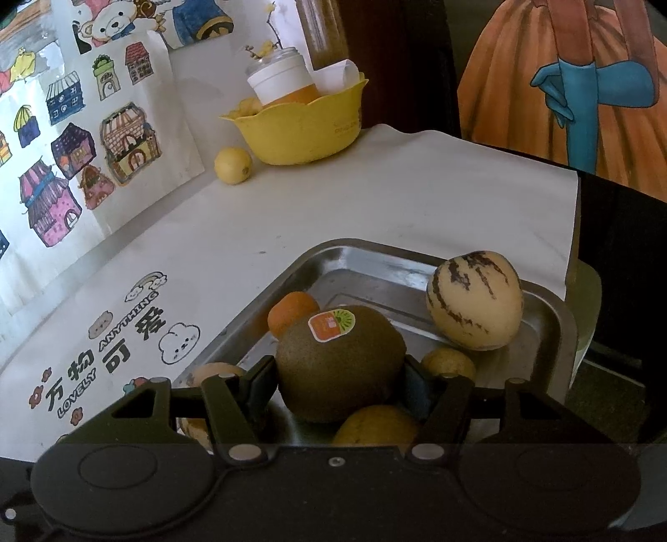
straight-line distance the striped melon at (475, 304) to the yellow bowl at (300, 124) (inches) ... 12.2
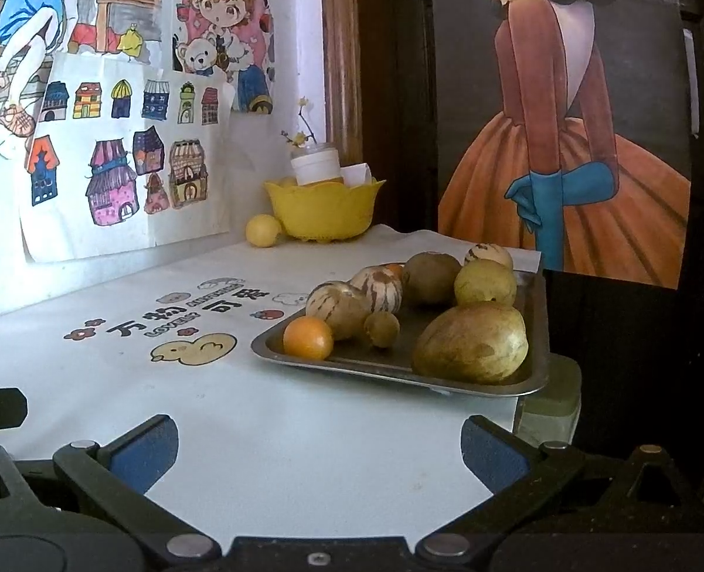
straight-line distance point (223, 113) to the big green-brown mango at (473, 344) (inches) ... 23.6
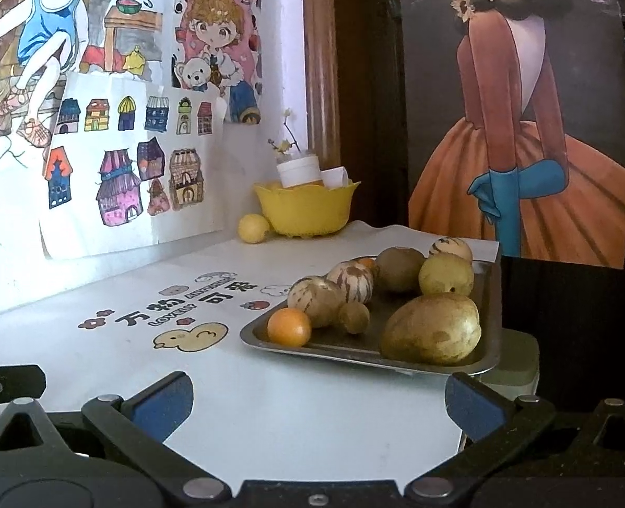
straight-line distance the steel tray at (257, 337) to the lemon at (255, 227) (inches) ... 16.4
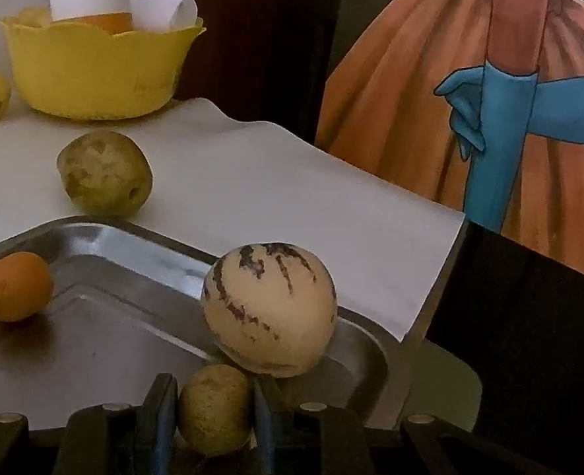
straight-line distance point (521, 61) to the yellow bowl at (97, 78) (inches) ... 19.9
